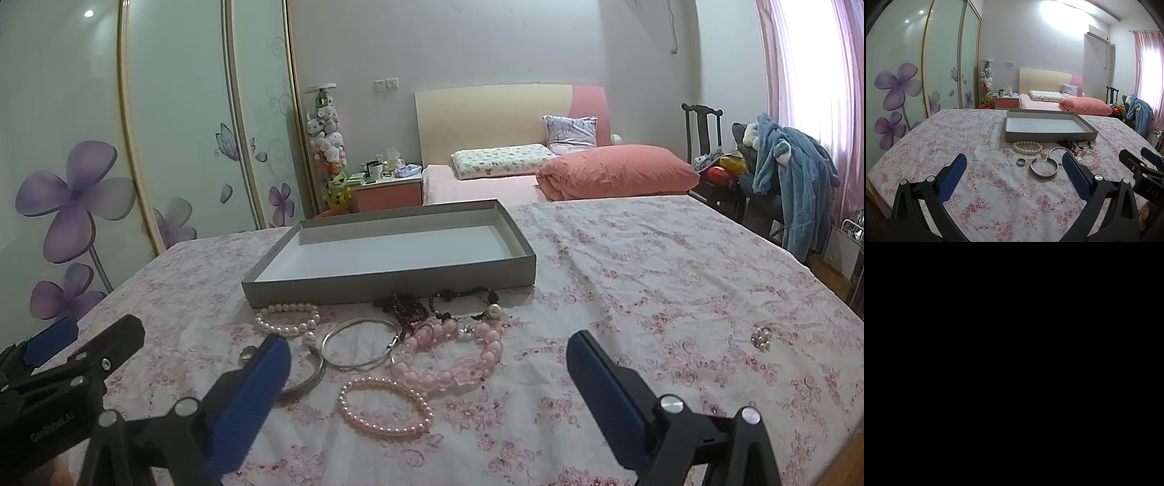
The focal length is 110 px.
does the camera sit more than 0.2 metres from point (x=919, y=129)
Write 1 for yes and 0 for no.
1
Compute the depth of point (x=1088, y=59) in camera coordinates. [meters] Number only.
2.08
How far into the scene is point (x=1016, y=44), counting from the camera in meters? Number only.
2.01
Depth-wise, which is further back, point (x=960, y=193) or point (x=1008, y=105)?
point (x=1008, y=105)
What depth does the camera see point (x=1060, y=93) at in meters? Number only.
2.34
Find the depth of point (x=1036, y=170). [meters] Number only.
0.23
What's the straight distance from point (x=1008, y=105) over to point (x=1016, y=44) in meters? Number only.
1.33
